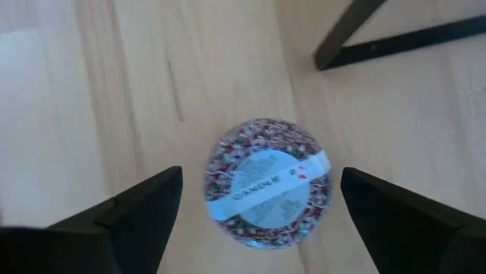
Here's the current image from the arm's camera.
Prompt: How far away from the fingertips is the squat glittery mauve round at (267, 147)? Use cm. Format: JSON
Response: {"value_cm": 1.3}

